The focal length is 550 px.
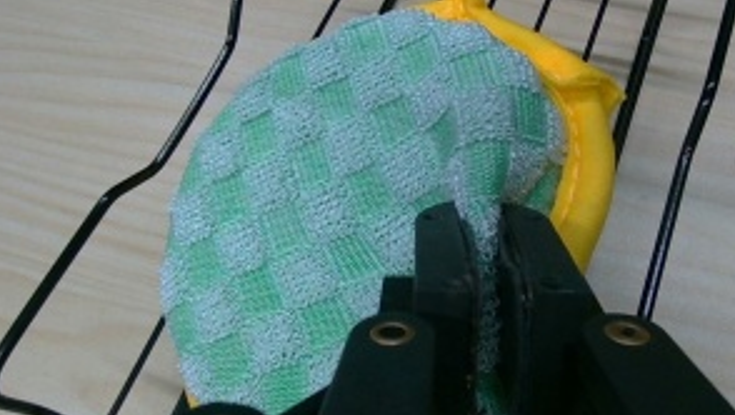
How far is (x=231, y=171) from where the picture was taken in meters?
0.15

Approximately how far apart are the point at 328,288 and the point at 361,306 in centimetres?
1.0

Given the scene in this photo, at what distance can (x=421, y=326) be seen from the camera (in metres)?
0.07

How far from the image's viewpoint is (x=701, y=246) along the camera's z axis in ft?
0.53

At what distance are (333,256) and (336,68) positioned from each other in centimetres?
5.5

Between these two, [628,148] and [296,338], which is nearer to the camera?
[296,338]

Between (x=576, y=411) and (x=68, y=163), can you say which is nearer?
(x=576, y=411)

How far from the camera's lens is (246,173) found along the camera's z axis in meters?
0.15

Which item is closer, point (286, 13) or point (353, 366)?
point (353, 366)

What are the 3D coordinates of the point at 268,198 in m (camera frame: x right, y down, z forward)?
(-0.024, -0.002, 0.141)

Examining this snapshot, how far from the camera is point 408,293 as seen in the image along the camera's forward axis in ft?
0.29

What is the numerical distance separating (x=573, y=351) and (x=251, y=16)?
0.22 m

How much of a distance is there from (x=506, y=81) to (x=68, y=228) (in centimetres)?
19.0

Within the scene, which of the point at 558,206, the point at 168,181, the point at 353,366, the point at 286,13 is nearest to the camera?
the point at 353,366

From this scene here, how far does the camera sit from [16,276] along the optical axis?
225 millimetres

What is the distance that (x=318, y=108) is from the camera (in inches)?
5.70

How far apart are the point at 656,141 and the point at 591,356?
0.465ft

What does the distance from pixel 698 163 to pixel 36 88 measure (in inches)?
11.02

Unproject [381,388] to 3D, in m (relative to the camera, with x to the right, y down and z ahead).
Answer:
(0.002, 0.020, 0.061)

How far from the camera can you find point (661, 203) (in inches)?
6.71

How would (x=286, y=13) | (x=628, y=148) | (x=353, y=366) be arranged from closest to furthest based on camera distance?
(x=353, y=366) → (x=628, y=148) → (x=286, y=13)

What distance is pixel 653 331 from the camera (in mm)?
67

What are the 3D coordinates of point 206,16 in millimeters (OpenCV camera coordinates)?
(-72, -87, 257)
